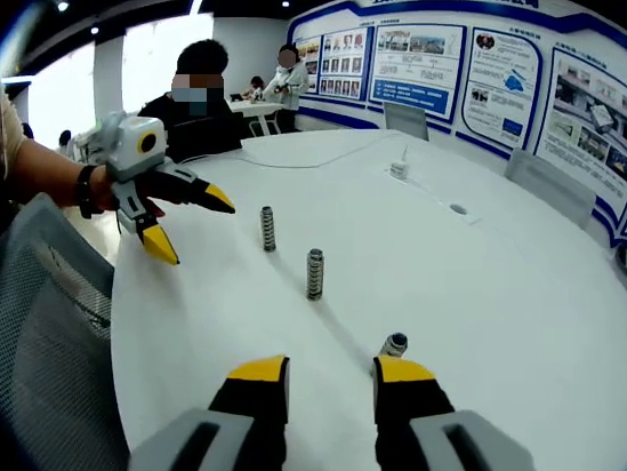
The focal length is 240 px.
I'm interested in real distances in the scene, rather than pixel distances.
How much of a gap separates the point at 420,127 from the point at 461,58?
0.971 m

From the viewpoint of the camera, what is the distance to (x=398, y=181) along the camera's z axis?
51.9cm

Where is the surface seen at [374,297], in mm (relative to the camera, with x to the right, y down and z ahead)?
(63, 66, 242)

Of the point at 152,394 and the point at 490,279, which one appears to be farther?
the point at 490,279

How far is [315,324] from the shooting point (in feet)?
0.701

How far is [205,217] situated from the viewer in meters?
0.360

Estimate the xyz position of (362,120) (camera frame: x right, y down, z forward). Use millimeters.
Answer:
(616, -1508, 2852)

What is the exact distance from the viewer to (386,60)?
2.153 m

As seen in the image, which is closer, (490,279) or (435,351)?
(435,351)

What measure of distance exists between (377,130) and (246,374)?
3.888 ft

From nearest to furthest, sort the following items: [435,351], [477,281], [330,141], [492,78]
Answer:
1. [435,351]
2. [477,281]
3. [330,141]
4. [492,78]

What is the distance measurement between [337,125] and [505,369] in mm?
3613

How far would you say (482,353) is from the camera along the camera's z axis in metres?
0.175

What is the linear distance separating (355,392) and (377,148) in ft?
2.499

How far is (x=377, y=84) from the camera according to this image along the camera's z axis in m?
2.411

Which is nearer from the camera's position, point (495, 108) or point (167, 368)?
point (167, 368)

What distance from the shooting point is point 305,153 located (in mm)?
644

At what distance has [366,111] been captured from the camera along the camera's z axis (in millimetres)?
2750

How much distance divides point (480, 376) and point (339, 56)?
3.742 meters

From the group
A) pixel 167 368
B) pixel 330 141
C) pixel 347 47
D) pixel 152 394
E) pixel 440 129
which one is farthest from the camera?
pixel 347 47

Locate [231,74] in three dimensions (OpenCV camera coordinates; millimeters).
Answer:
(-1558, -2933, 3518)

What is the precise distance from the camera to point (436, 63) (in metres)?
1.669

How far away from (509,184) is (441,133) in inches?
64.25
